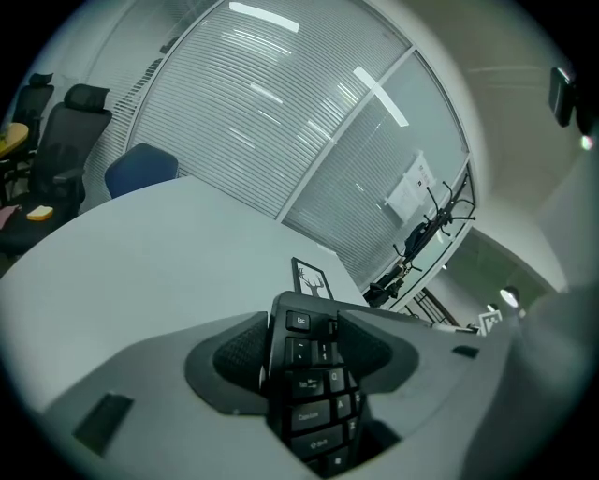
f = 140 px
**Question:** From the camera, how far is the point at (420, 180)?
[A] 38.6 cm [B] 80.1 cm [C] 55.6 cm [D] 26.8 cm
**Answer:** B

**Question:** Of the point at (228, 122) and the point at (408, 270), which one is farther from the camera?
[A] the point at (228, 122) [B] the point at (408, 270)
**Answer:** B

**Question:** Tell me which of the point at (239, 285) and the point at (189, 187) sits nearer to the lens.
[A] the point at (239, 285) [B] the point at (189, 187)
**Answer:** A

